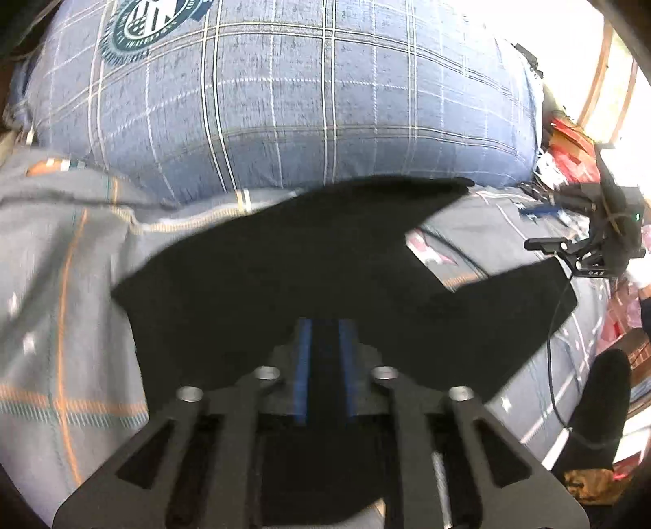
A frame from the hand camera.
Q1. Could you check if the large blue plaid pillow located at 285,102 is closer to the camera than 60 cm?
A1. yep

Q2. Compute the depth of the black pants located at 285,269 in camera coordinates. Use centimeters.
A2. 23.0 cm

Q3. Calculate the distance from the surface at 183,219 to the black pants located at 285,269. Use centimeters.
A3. 16.0 cm

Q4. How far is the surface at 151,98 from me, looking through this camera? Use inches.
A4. 7.7 in

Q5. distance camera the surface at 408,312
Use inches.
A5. 8.7 in

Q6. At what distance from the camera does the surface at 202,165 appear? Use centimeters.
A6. 27.7 cm

